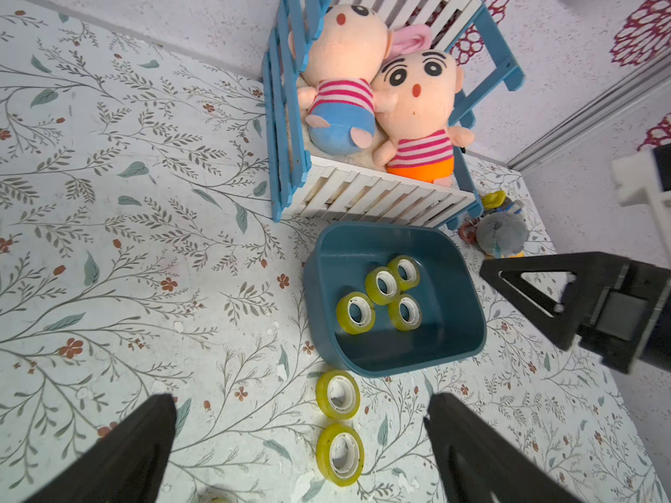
> Pixel <591, 200> and the dolls @ <414, 109>: which one is nearer to the camera?
The dolls @ <414, 109>
> What distance is pixel <226, 452> from the camera at?
25.4 cm
> How far off is pixel <276, 84> from whoever took this picture?
39.8 cm
> What's the 3D distance the dolls @ <414, 109> to pixel <226, 452>?
42.6 cm
> Please verify whether the lens is less than 40 cm from pixel <167, 235>. (yes/no)
Yes
> Could you tell me how far apart pixel <167, 235> and pixel <365, 155> really are?
28.2 cm
